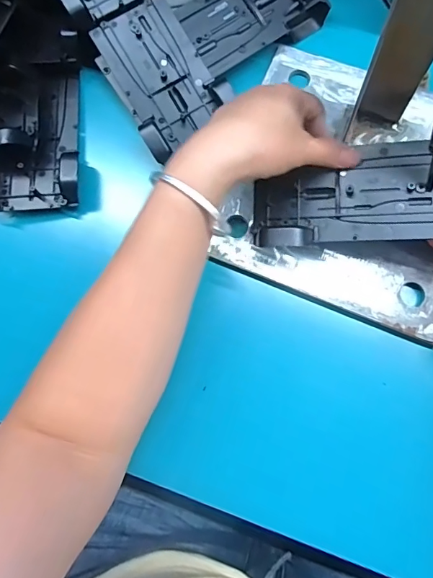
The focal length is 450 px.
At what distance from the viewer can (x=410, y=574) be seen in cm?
32.7

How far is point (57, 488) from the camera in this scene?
26.1 cm

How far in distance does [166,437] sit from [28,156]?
247 mm

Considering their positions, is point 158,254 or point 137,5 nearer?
point 158,254

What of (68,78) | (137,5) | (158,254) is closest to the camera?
(158,254)

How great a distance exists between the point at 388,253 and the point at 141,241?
0.184 metres

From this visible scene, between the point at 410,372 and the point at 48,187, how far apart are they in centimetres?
31.7

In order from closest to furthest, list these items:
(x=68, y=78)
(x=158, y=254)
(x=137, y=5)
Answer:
1. (x=158, y=254)
2. (x=137, y=5)
3. (x=68, y=78)

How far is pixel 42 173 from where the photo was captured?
35.7cm

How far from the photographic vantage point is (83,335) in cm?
27.6

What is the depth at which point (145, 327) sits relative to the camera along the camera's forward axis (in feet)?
0.890

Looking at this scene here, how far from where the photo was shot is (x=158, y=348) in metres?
0.279

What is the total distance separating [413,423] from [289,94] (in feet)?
0.843

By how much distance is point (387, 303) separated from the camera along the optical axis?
32.0cm

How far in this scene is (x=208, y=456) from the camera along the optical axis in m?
0.370

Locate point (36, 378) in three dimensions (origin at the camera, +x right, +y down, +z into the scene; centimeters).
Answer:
(-10.4, 4.9, 28.2)

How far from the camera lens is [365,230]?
288 millimetres

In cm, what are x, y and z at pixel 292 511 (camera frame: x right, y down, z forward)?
(5.7, 16.0, 36.2)

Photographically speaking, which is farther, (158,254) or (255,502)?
(255,502)

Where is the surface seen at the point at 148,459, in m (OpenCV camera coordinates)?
(-0.048, 0.120, 0.358)

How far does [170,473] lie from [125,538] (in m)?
0.177

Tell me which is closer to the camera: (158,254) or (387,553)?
(158,254)

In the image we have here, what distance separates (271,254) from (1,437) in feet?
0.658
